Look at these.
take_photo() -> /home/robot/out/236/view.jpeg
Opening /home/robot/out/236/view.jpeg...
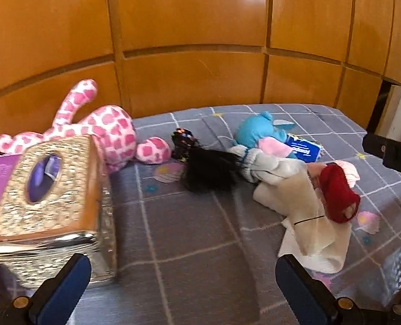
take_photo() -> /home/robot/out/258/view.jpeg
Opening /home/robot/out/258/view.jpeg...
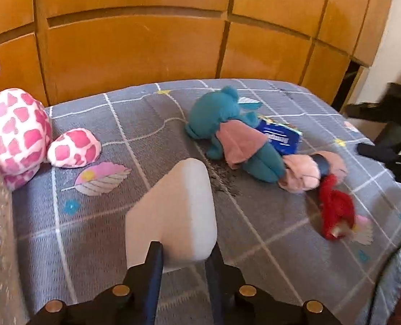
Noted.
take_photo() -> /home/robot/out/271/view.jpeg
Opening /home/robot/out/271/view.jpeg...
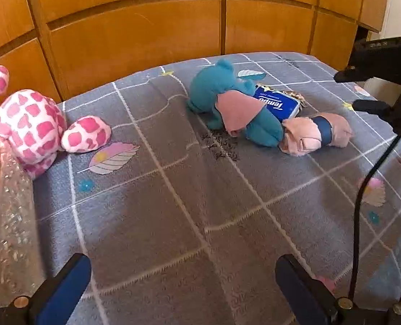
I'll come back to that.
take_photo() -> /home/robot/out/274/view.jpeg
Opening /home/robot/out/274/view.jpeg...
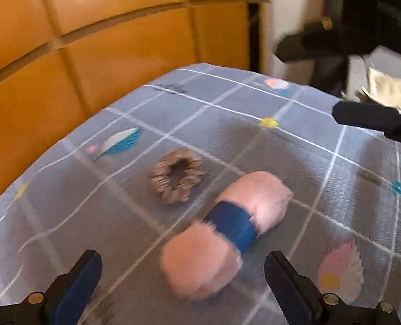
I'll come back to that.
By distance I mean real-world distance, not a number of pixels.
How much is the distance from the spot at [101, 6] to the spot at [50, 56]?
The direct distance between the spot at [101, 6] and the spot at [50, 56] works out to 5.3 in.

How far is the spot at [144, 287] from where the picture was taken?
From where the picture was taken, the spot at [144, 287] is about 6.3 in away.

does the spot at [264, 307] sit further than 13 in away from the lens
No

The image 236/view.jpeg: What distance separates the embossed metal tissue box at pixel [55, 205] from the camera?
The camera sees the embossed metal tissue box at pixel [55, 205] at a depth of 6.2 in.

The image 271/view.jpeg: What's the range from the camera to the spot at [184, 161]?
The depth of the spot at [184, 161] is 10.1 in.

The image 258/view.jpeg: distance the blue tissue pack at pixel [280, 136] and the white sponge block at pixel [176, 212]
The white sponge block at pixel [176, 212] lies at a distance from the blue tissue pack at pixel [280, 136] of about 9.4 in.

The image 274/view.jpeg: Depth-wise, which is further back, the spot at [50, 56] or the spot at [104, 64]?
Out of the spot at [50, 56] and the spot at [104, 64], the one further from the camera is the spot at [104, 64].

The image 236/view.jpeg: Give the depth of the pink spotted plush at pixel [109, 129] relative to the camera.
Along the camera's viewing axis, the pink spotted plush at pixel [109, 129] is 11.2 in out.

